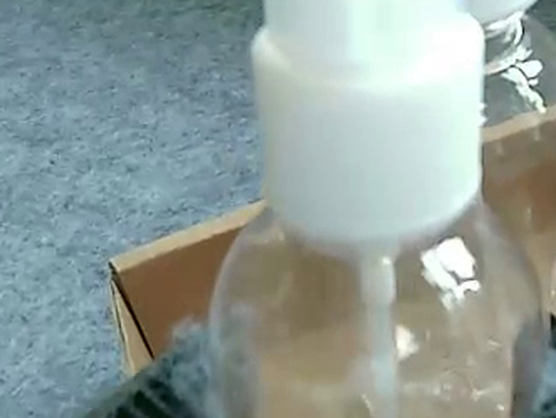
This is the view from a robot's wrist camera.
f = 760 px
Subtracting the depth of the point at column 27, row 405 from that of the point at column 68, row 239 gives 4.6 cm.
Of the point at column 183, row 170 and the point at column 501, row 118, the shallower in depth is the point at column 501, row 118.
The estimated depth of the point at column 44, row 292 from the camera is 22.9 cm.
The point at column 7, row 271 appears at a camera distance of 23.8 cm.
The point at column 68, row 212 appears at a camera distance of 25.5 cm.
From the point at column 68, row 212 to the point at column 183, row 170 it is 4.1 cm.
